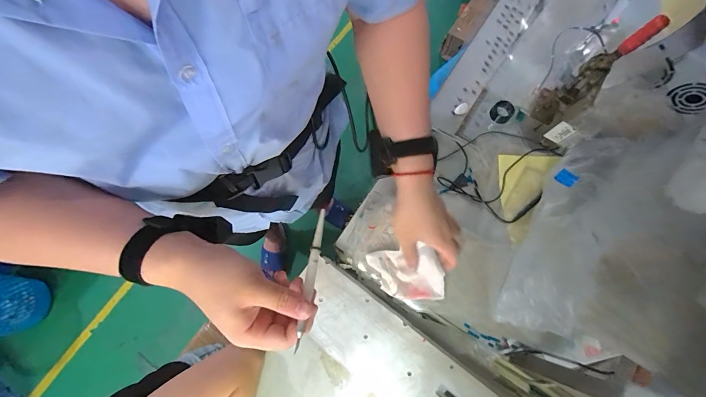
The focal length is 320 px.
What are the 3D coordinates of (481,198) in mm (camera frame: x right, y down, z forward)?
(259, 0, 639)

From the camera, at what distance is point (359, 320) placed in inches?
21.20

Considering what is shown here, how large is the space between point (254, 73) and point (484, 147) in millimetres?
557

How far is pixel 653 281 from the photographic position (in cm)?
37.6

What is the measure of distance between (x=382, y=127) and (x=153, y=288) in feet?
5.213

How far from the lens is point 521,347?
21.62 inches

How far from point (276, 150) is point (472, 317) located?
1.480ft

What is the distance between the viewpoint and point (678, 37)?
560 mm

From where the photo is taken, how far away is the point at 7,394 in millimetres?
1447

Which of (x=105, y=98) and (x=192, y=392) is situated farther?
(x=192, y=392)

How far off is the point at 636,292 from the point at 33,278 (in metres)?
2.102

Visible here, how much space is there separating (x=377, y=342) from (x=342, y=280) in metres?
0.116

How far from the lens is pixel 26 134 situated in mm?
200

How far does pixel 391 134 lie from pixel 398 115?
25mm

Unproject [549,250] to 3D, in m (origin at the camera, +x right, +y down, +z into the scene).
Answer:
(0.317, 0.084, 0.514)

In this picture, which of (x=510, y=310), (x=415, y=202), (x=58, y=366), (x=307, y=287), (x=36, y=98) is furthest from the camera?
(x=58, y=366)

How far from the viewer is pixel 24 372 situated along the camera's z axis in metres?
1.551

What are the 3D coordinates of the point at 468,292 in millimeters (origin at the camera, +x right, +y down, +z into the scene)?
(210, 170, 579)

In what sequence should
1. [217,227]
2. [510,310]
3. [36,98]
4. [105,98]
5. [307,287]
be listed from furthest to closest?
[510,310], [217,227], [307,287], [105,98], [36,98]

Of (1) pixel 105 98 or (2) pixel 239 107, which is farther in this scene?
(2) pixel 239 107

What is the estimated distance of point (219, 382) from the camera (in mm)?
494

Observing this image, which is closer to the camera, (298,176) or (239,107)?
(239,107)

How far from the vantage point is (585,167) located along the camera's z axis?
0.576 meters
